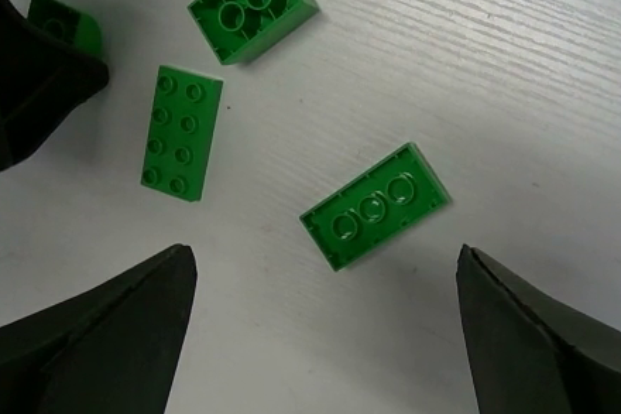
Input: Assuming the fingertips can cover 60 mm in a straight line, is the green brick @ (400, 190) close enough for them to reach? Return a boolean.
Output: False
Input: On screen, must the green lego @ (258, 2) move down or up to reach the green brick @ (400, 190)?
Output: down
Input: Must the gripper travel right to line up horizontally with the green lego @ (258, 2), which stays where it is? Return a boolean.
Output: False
